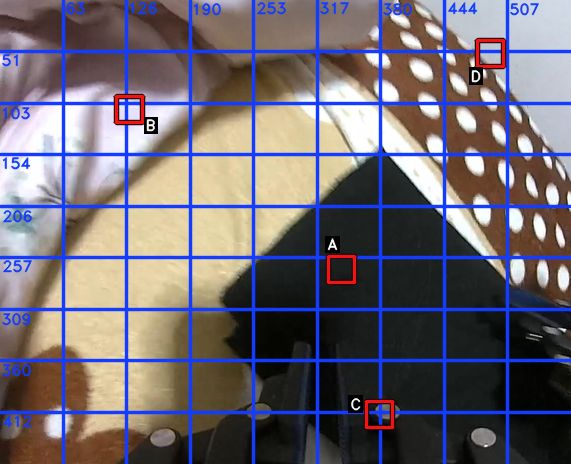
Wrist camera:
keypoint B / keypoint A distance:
16cm
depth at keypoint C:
7cm
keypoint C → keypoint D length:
108cm
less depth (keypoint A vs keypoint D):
keypoint A
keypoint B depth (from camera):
16cm
